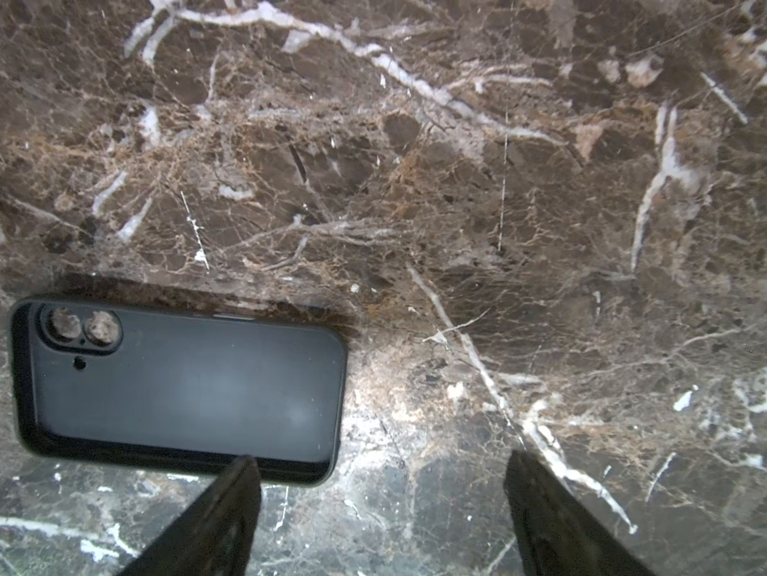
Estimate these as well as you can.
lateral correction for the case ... left
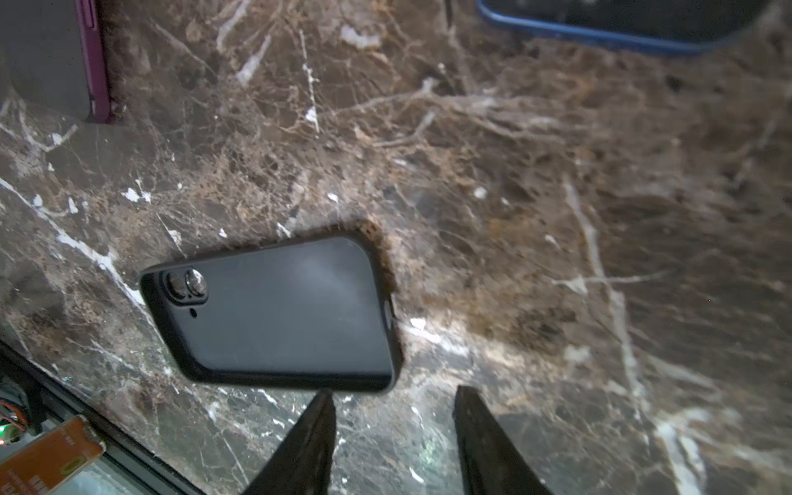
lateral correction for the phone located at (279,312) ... left
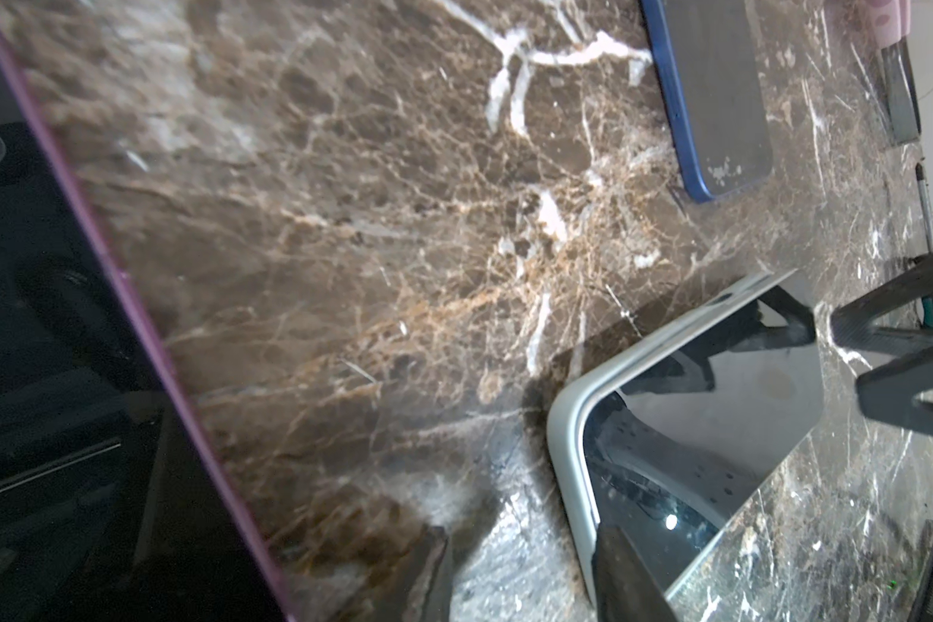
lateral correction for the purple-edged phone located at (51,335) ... left
